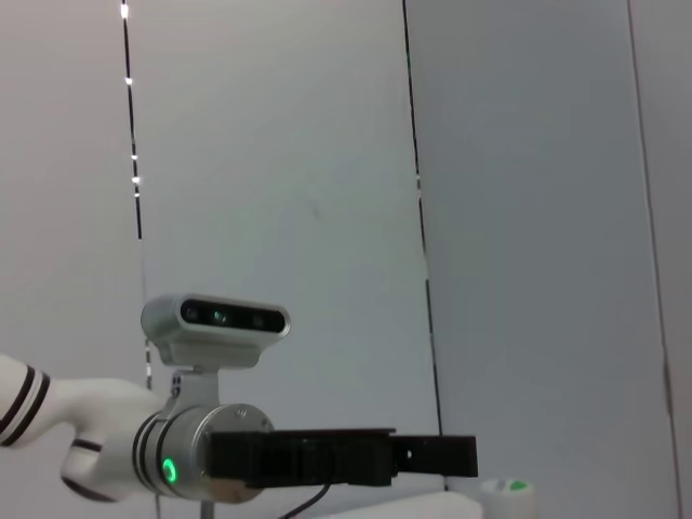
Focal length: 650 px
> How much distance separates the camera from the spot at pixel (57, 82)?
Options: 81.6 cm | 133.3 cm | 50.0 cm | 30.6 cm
81.6 cm
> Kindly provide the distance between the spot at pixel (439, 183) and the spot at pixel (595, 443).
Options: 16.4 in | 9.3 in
16.4 in
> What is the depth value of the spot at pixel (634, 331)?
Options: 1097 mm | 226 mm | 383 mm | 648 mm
648 mm
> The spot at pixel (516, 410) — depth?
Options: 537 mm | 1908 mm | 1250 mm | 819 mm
819 mm
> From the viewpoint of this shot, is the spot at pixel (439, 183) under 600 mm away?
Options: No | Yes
No
